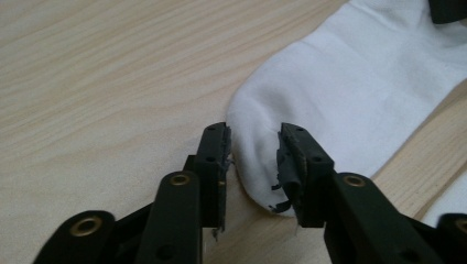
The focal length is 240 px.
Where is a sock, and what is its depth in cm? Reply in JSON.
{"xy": [356, 84], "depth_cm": 12.4}
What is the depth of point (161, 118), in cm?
12.1
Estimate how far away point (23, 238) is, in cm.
9.5
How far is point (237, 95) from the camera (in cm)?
11.7
